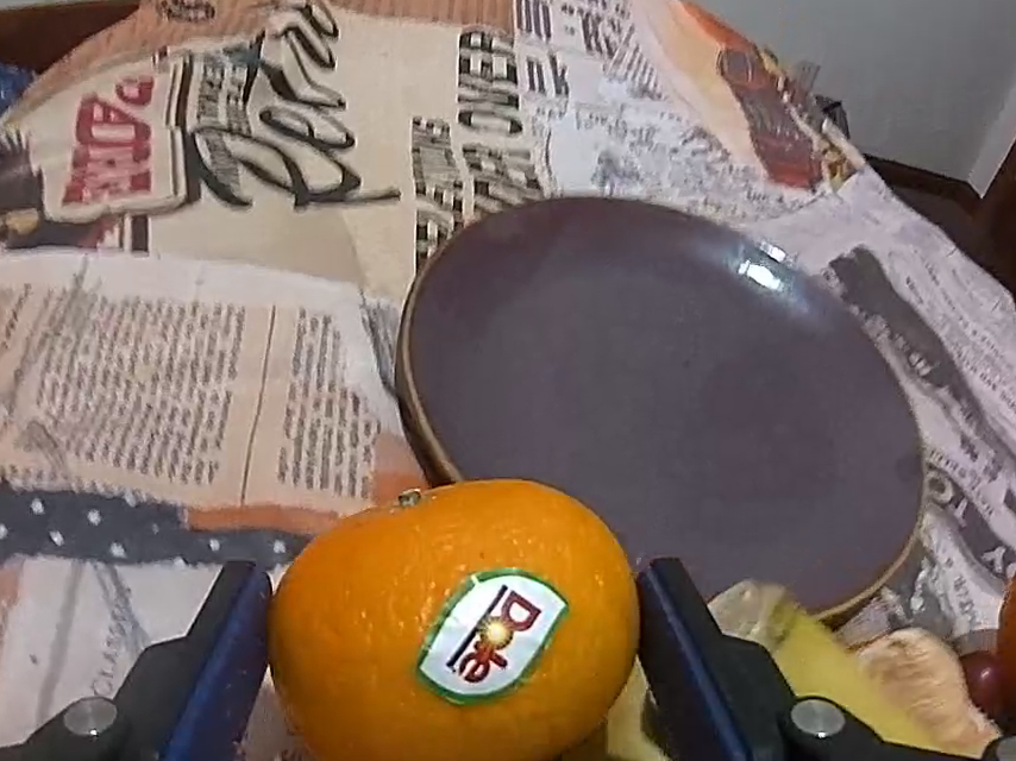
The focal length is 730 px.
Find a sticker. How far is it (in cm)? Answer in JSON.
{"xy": [491, 631], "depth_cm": 9.1}
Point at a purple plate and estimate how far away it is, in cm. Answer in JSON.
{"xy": [637, 358], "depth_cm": 26.1}
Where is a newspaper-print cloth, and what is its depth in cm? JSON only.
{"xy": [10, 390], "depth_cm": 19.4}
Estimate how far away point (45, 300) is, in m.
0.22
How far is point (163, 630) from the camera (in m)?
0.15
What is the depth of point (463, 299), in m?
0.25
